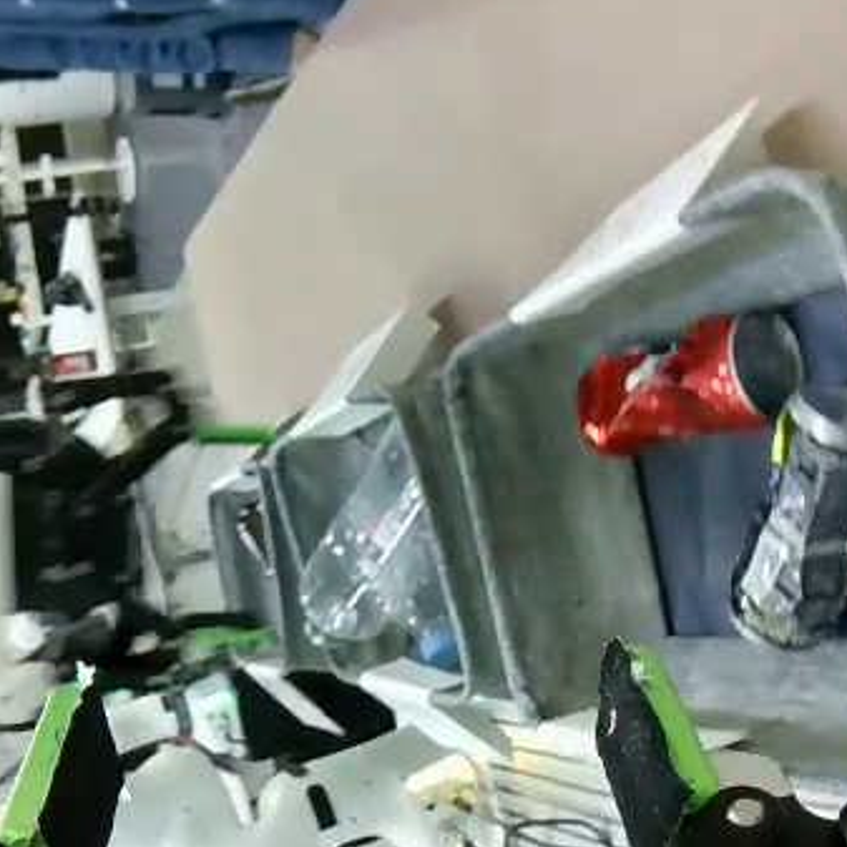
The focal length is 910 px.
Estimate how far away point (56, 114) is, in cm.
513.7
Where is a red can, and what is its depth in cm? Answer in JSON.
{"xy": [732, 373], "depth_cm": 37.3}
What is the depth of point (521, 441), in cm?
52.7
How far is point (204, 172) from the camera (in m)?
3.58
